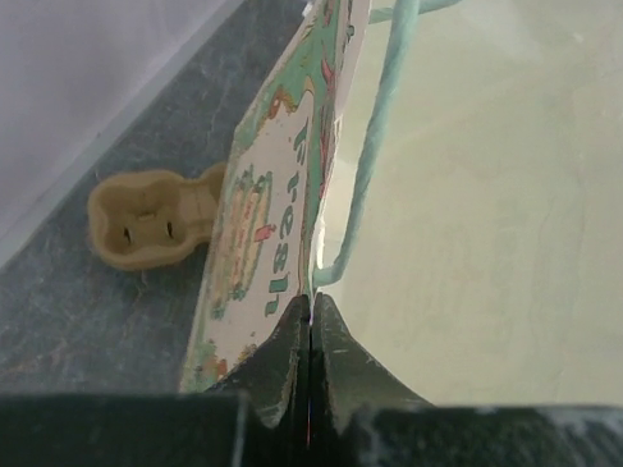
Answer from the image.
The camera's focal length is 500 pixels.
point (x=282, y=323) distance to camera: 12 centimeters
point (x=369, y=387) camera range: 8 centimeters
viewer distance to point (x=104, y=159): 60 centimeters
estimated depth of point (x=165, y=59): 68 centimeters
point (x=282, y=323) distance from point (x=165, y=59): 65 centimeters
